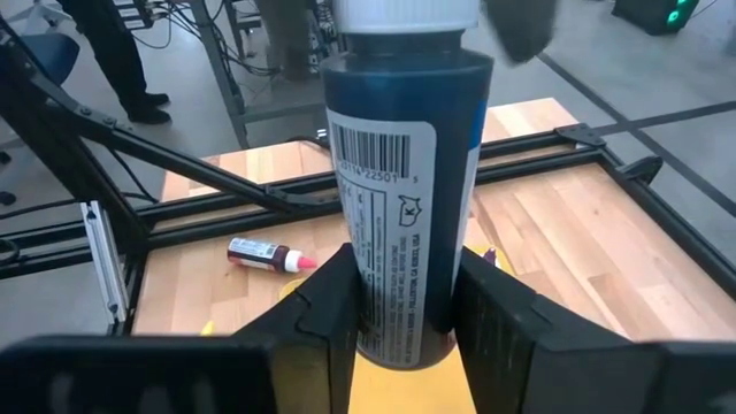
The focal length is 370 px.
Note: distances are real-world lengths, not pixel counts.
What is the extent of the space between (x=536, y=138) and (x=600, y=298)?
29.4cm

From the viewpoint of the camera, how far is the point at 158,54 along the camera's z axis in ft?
9.387

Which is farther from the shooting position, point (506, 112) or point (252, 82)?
point (252, 82)

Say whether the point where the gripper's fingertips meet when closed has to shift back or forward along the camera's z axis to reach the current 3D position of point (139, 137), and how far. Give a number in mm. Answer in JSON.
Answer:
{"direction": "forward", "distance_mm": 311}

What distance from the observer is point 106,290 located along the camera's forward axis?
459 mm

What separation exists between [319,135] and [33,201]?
1949 mm

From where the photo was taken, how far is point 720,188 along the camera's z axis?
66.33 inches

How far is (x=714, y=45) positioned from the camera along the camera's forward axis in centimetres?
257.6

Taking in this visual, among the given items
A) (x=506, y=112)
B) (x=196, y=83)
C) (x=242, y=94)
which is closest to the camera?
(x=506, y=112)

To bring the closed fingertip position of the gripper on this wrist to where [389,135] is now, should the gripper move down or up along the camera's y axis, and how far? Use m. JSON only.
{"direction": "up", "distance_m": 0.031}

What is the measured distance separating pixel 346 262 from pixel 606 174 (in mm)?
640

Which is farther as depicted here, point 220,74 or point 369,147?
point 220,74

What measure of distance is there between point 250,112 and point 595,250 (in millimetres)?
1718

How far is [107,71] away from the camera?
194.1cm

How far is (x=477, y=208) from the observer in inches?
22.06

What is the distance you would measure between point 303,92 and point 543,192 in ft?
5.316

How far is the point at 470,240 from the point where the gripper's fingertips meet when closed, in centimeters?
43.5

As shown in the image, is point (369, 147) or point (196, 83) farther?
point (196, 83)

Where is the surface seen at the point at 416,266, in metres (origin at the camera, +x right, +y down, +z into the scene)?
(0.011, 0.013, 0.080)

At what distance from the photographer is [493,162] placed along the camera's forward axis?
2.017 ft

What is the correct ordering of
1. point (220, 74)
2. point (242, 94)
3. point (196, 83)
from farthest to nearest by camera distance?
point (196, 83), point (242, 94), point (220, 74)

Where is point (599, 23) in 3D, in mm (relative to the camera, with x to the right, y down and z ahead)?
(1860, -1448, 2949)

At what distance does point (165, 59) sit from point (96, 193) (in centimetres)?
284.6

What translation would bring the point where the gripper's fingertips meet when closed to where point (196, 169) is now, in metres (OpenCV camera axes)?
(-0.220, -0.062, 0.348)

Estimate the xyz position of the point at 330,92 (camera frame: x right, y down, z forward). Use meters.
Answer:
(-0.007, -0.021, 0.069)

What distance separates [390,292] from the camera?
0.084 metres

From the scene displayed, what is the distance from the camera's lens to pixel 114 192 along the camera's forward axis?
46.2 cm
